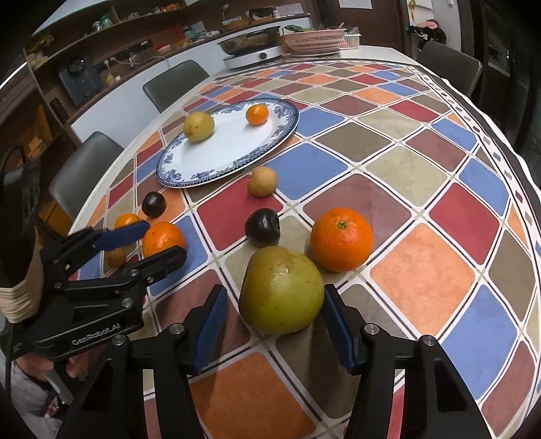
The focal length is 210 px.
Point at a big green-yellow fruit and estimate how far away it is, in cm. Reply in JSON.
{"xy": [280, 299], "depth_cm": 9.3}
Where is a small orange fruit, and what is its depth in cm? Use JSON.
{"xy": [162, 235], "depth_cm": 15.1}
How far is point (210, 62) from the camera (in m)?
1.285
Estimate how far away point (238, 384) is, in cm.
10.6
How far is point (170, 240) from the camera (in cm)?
15.3
